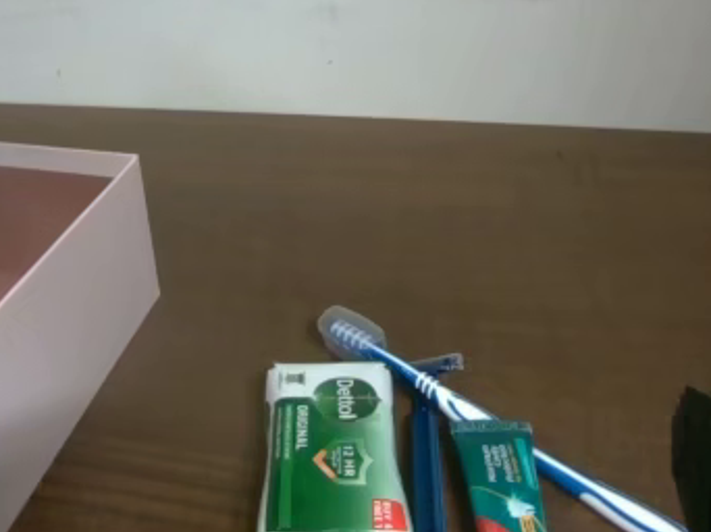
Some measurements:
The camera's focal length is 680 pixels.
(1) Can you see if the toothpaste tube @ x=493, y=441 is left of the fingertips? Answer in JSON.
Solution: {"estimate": false}
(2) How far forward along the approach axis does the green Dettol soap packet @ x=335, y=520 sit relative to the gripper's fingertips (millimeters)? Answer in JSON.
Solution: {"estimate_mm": 95}
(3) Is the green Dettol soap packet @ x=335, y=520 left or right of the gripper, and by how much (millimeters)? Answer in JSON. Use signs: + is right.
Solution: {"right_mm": 12}
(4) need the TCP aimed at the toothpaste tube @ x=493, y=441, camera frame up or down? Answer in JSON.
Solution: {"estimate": "down"}
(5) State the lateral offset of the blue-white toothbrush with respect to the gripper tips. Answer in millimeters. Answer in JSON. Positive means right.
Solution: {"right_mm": 26}
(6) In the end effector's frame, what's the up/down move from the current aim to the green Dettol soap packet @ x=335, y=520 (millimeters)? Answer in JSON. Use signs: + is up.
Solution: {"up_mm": -133}
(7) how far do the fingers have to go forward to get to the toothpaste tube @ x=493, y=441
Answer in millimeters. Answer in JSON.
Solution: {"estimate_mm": 140}
